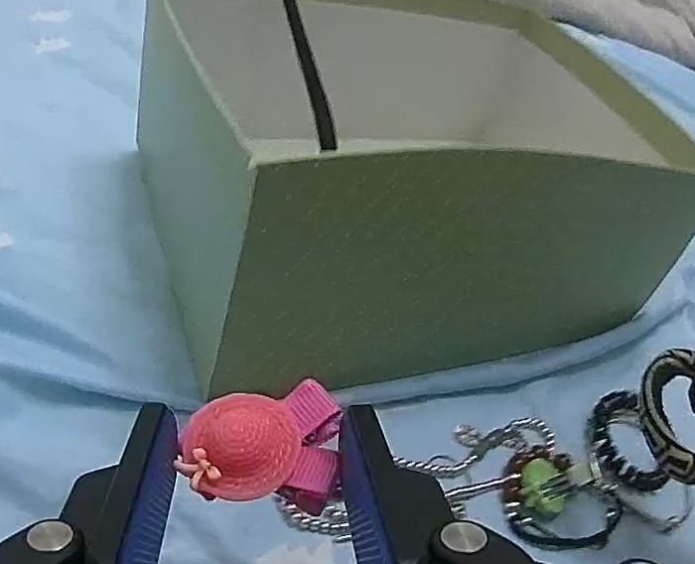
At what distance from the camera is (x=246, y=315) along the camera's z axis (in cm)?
18.5

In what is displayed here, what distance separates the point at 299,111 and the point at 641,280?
0.212 metres

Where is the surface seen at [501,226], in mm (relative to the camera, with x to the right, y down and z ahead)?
(54, -19, 208)

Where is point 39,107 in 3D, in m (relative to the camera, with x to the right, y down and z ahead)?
(-0.183, -0.106, 0.325)

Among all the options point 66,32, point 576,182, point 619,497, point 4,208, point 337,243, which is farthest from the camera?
point 66,32

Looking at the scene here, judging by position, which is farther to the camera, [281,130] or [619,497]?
[281,130]

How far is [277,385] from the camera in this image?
0.221m

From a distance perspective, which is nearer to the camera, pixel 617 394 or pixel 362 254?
pixel 362 254

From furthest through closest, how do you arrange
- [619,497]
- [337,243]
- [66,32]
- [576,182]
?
[66,32] > [619,497] > [576,182] > [337,243]

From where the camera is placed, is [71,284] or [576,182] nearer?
[576,182]

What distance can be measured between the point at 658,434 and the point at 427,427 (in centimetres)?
9.2

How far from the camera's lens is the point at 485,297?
233 mm

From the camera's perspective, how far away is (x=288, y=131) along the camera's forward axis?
356 millimetres

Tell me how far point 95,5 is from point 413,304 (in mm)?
408

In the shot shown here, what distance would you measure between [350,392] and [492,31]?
24.9 cm

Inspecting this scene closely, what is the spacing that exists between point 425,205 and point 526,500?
120 mm

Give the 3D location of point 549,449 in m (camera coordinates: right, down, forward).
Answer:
(0.087, 0.070, 0.244)

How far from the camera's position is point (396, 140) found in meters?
0.394

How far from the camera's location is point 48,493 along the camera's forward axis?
17.1 cm

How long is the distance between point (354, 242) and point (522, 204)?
0.212 feet

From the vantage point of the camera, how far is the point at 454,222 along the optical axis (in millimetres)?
196

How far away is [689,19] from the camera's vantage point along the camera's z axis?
2.829 feet

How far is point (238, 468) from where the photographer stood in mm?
110
